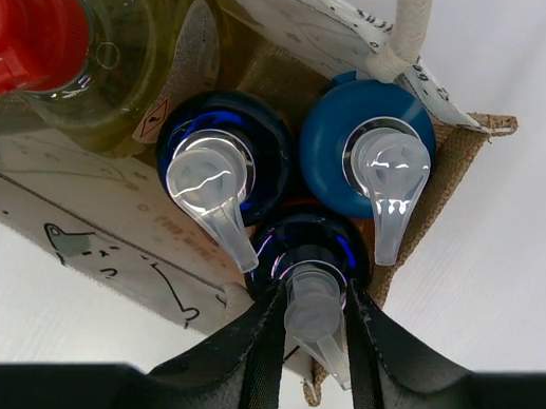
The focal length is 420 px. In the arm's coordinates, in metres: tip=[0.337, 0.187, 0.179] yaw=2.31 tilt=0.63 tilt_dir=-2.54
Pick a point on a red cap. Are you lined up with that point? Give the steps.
Red cap: at (37, 25)
Spot straight below the gripper: (314, 286)
Gap right in the picture: about -0.062 m
Gap up in the picture: about 0.077 m
Picture right, in the arm's axes = (cos(yaw), sin(yaw)) = (cos(2.31), sin(2.31)) = (-0.674, 0.739)
Picture up, in the arm's axes = (-sin(yaw), cos(yaw)) = (-0.739, -0.674)
Move = gap right * picture right + gap up * picture up = -0.062 * (-0.674, 0.739) + 0.077 * (-0.739, -0.674) = (-0.015, -0.098) m
New position = tip + move = (0.337, 0.187) + (-0.015, -0.098) = (0.322, 0.089) m
Distance to move = sqrt((-0.015)^2 + (-0.098)^2) = 0.099 m
Lined up (within 0.02 m)? 0.099 >= 0.02, so no
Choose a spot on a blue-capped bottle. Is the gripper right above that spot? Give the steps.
Blue-capped bottle: at (225, 148)
Spot straight below the gripper: (314, 286)
Gap right in the picture: about -0.028 m
Gap up in the picture: about 0.050 m
Picture right, in the arm's axes = (cos(yaw), sin(yaw)) = (cos(2.31), sin(2.31)) = (-0.674, 0.739)
Picture up, in the arm's axes = (-sin(yaw), cos(yaw)) = (-0.739, -0.674)
Move = gap right * picture right + gap up * picture up = -0.028 * (-0.674, 0.739) + 0.050 * (-0.739, -0.674) = (-0.018, -0.054) m
New position = tip + move = (0.337, 0.187) + (-0.018, -0.054) = (0.319, 0.133) m
Distance to move = sqrt((-0.018)^2 + (-0.054)^2) = 0.057 m
Lined up (within 0.02 m)? 0.057 >= 0.02, so no
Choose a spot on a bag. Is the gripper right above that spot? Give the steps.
Bag: at (100, 213)
Spot straight below the gripper: (314, 286)
Gap right in the picture: about -0.087 m
Gap up in the picture: about 0.020 m
Picture right, in the arm's axes = (cos(yaw), sin(yaw)) = (cos(2.31), sin(2.31)) = (-0.674, 0.739)
Picture up, in the arm's axes = (-sin(yaw), cos(yaw)) = (-0.739, -0.674)
Move = gap right * picture right + gap up * picture up = -0.087 * (-0.674, 0.739) + 0.020 * (-0.739, -0.674) = (0.044, -0.078) m
New position = tip + move = (0.337, 0.187) + (0.044, -0.078) = (0.381, 0.109) m
Distance to move = sqrt(0.044^2 + (-0.078)^2) = 0.090 m
Lined up (within 0.02 m)? 0.090 >= 0.02, so no
